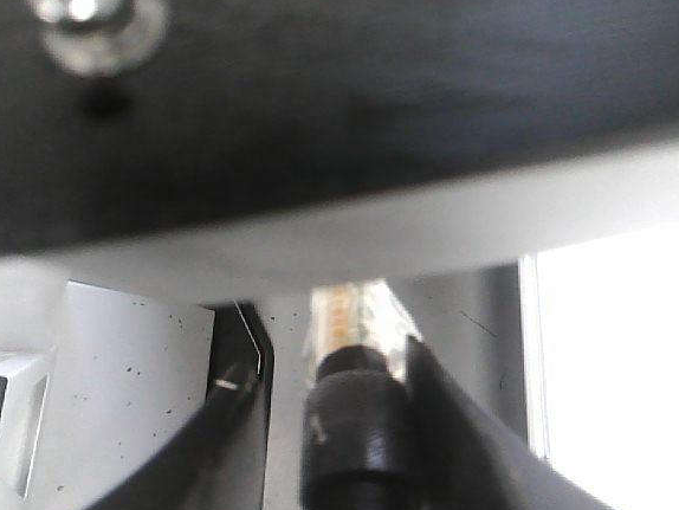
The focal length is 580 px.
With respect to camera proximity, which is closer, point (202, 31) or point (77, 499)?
point (202, 31)

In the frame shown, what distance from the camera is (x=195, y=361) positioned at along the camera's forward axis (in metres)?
0.854

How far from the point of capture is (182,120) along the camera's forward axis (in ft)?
0.205

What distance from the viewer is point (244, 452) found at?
0.082 m

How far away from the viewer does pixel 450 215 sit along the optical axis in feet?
0.226

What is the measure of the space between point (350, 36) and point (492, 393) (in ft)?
3.735

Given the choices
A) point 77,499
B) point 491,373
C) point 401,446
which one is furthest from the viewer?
point 491,373

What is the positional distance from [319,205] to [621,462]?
1.292ft

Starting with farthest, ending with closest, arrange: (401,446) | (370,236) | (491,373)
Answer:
(491,373) → (401,446) → (370,236)

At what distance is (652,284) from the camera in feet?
1.273

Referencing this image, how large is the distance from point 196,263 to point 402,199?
0.037 m

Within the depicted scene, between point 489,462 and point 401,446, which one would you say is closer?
point 489,462

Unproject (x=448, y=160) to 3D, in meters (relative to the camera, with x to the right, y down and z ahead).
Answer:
(0.010, -0.009, 0.054)

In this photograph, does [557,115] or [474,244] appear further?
[474,244]

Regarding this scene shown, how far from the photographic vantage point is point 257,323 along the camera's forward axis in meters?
1.099

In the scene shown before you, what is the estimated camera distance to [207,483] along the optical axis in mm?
73

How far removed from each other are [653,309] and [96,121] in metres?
0.396

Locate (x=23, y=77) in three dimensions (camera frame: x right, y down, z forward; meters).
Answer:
(-0.037, -0.021, 0.067)

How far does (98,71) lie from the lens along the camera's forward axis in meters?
0.064

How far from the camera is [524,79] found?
5.0 cm

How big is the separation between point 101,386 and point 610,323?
494 millimetres

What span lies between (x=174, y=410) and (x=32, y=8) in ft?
2.548

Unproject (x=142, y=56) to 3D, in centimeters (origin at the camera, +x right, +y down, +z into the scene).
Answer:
(-2.1, -2.1, 6.2)
